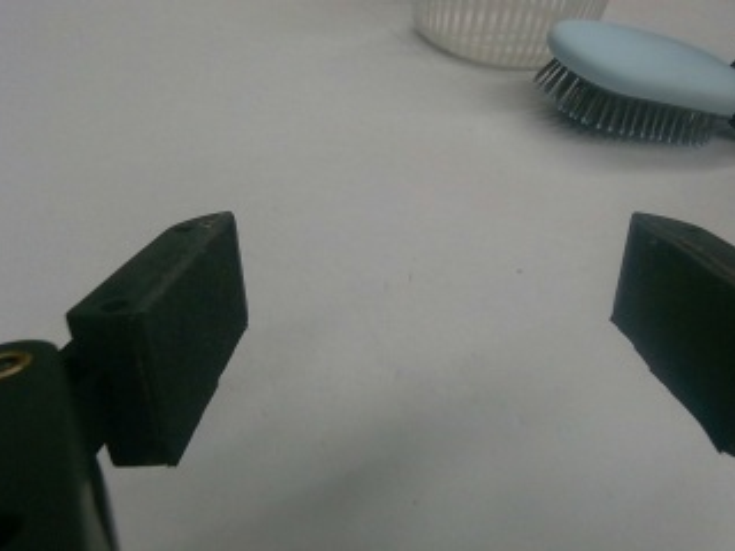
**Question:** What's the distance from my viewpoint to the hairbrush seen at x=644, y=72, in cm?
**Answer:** 22.9 centimeters.

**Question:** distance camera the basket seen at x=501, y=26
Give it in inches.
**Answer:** 11.4 inches.

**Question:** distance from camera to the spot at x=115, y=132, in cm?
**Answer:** 22.3 centimeters.

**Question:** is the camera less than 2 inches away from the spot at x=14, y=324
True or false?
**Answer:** False.

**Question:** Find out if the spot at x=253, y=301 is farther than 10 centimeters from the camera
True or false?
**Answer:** True.

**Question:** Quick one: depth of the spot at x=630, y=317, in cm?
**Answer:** 9.6 centimeters.

